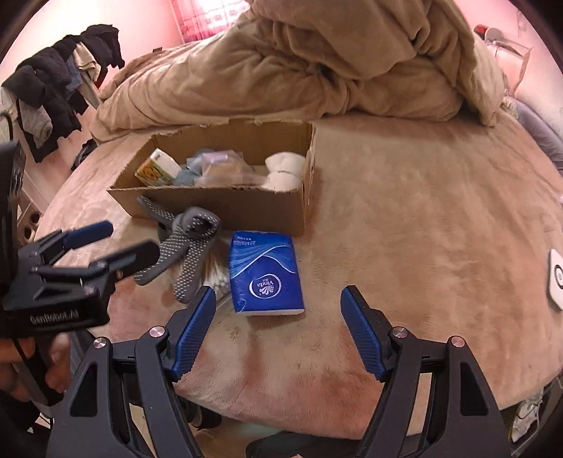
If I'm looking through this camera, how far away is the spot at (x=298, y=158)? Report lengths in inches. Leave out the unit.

9.5

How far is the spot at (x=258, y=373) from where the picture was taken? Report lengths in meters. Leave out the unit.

0.154

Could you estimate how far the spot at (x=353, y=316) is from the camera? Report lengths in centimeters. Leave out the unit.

9.8

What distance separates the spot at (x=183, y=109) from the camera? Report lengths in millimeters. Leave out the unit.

412

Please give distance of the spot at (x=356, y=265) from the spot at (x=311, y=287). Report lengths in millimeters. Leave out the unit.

47

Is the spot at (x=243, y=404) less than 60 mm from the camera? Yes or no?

No

